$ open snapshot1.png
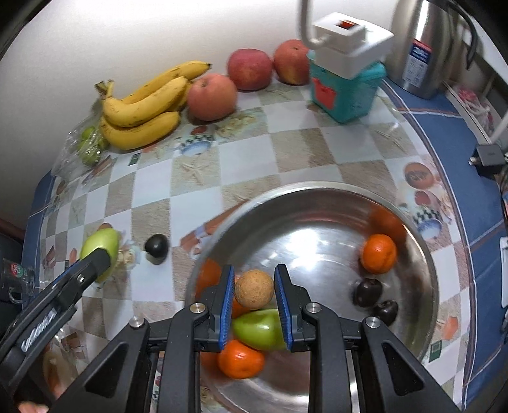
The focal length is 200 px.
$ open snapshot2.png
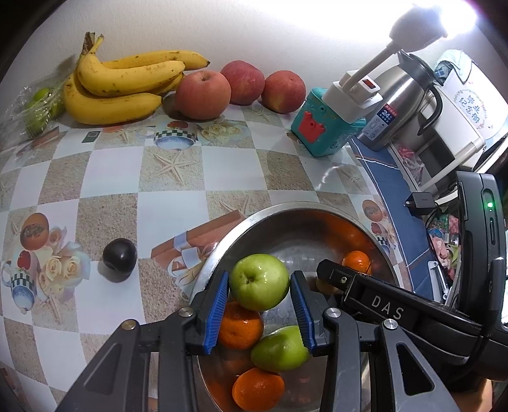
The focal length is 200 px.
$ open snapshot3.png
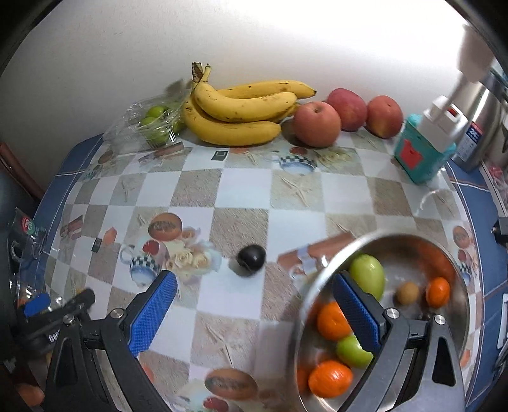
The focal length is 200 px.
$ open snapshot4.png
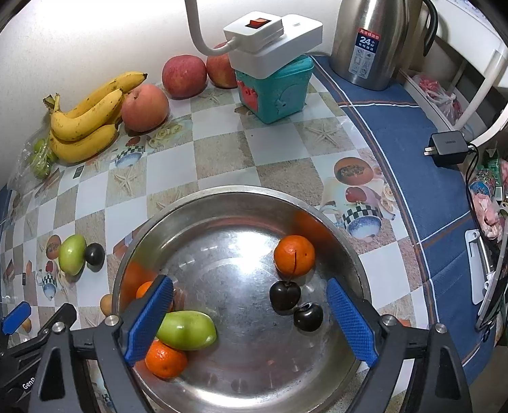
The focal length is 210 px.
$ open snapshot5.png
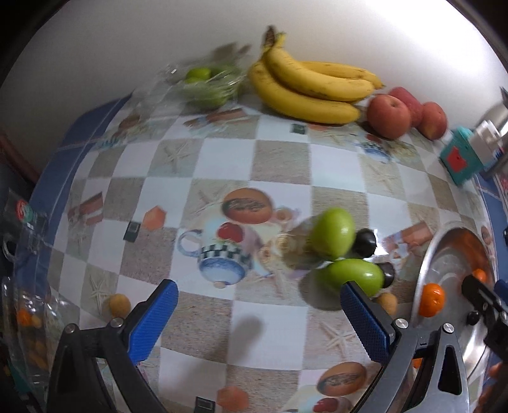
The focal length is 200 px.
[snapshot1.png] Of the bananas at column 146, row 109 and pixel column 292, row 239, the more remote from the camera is the bananas at column 146, row 109.
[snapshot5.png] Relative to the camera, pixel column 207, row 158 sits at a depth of 222 millimetres.
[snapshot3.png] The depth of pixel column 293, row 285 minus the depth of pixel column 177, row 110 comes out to -93 millimetres.
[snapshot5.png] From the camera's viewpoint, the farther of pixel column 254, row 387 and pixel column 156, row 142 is pixel column 156, row 142.
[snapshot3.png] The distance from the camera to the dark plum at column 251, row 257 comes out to 184 millimetres.
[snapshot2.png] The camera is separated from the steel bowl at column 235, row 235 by 142 millimetres.
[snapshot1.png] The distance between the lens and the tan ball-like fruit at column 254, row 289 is 111 millimetres.
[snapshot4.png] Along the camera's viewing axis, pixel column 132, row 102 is 228 millimetres out.
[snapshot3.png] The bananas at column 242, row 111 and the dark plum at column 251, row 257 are 201 millimetres apart.
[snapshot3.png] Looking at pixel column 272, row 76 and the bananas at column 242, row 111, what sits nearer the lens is the bananas at column 242, row 111.
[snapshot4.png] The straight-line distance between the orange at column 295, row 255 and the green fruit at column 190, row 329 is 106 millimetres.
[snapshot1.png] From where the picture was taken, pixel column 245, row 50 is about 249 millimetres away.
